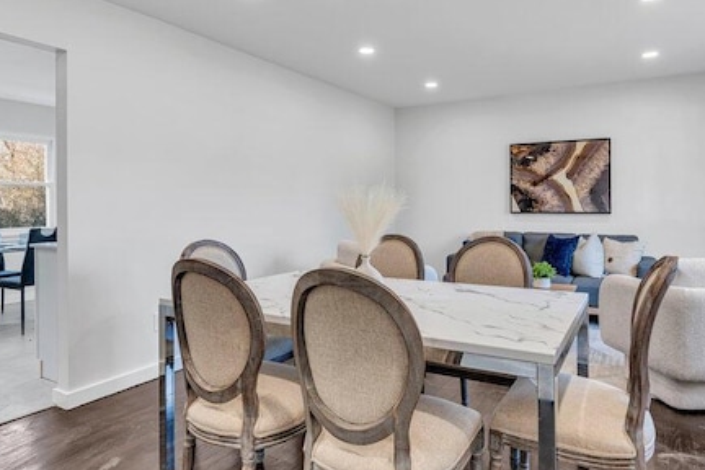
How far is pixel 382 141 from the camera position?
6.50m

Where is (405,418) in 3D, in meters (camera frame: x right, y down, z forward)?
(0.15, 0.50, 1.39)

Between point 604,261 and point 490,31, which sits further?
point 604,261

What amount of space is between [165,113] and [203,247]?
4.98ft

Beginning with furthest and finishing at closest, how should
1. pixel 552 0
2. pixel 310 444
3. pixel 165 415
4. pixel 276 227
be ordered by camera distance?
pixel 276 227, pixel 552 0, pixel 165 415, pixel 310 444

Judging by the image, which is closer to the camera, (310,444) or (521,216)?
(310,444)

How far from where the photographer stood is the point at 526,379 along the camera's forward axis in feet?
6.60

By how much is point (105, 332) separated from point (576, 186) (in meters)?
4.84

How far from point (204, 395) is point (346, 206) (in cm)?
100

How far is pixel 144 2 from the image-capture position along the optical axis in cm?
325

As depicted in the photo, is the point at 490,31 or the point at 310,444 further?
the point at 490,31

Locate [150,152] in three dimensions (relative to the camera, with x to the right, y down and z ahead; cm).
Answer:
(-141, -59, 357)

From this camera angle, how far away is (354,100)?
591cm

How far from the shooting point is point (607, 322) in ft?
11.0

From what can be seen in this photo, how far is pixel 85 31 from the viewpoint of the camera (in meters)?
3.15

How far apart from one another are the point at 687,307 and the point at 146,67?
3743mm

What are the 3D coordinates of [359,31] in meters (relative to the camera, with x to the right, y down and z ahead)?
(0.06, -1.56, 3.77)

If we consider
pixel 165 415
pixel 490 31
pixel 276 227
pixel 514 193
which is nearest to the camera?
pixel 165 415

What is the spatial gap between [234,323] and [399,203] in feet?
3.49

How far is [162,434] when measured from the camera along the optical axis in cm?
230

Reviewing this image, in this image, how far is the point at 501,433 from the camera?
5.53ft

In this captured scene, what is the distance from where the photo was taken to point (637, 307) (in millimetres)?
1638

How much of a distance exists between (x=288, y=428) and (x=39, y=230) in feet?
14.8
